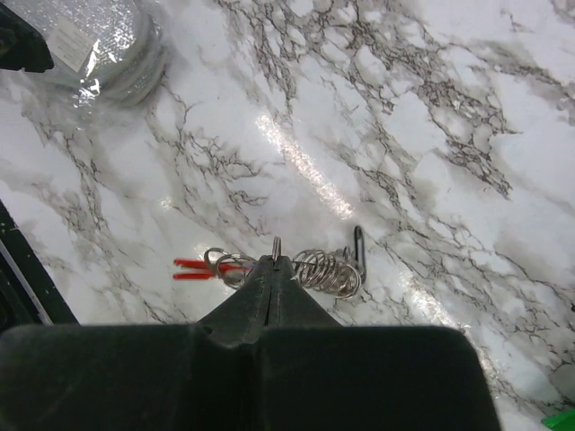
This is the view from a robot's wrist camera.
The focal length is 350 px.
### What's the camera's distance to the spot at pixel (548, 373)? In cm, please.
27.7 centimetres, roughly.

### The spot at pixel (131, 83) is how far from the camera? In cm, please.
Approximately 31.8 centimetres.

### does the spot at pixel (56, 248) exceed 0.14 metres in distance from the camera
Yes

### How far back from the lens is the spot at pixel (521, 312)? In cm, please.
About 28.4 centimetres from the camera.

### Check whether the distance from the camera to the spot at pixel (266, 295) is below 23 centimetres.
Yes

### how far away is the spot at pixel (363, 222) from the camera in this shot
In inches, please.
Roughly 12.1 inches.

